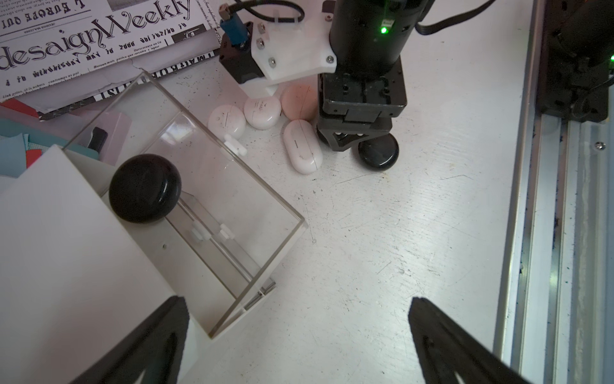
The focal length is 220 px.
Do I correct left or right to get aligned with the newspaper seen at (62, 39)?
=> Left for the newspaper seen at (62, 39).
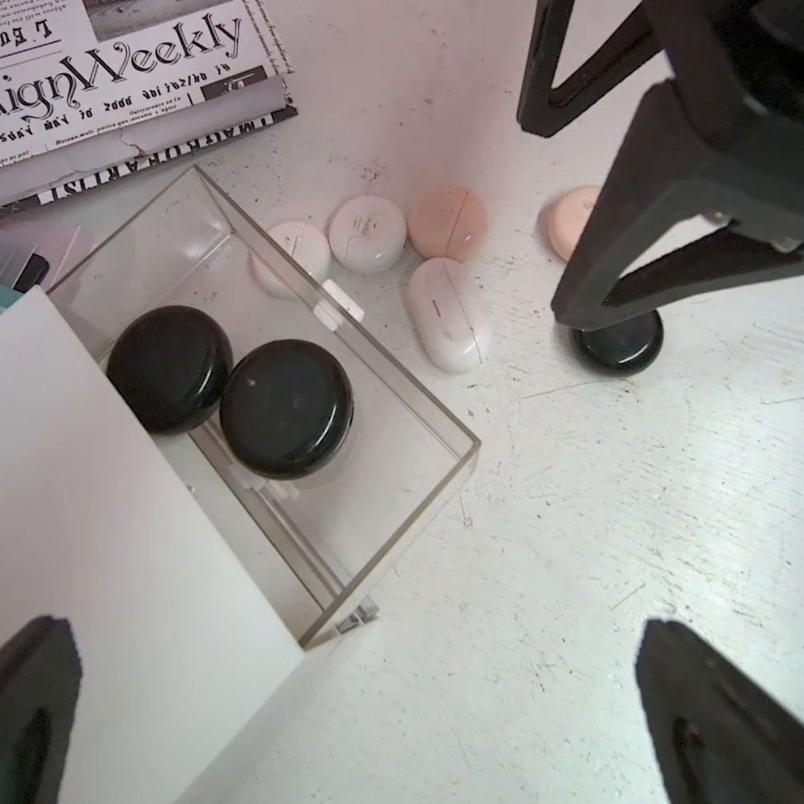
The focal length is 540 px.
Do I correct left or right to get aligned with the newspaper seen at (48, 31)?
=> Left for the newspaper seen at (48, 31).
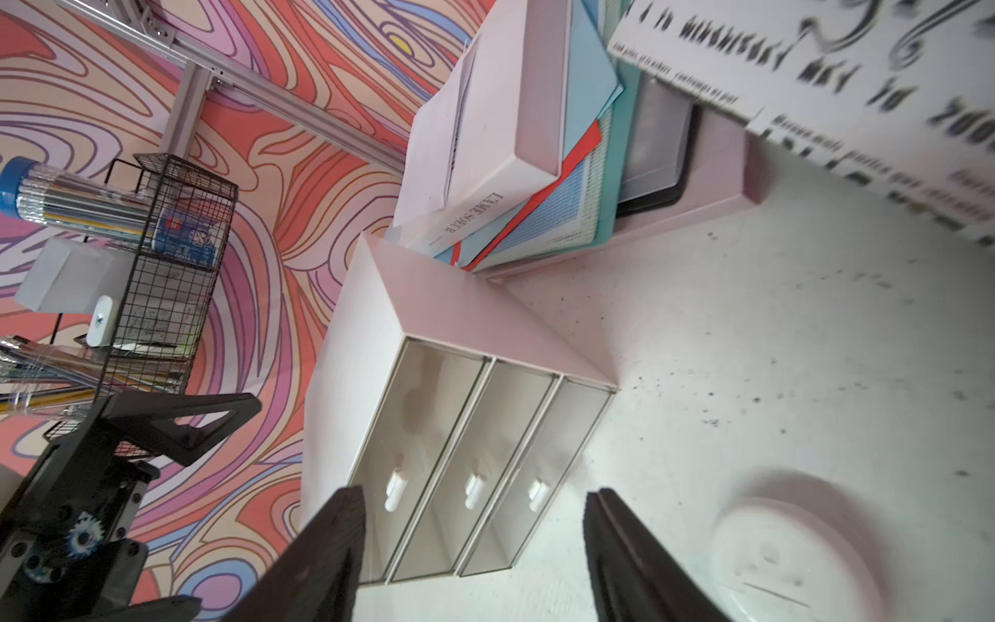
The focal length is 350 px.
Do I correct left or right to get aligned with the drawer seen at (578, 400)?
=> Right for the drawer seen at (578, 400).
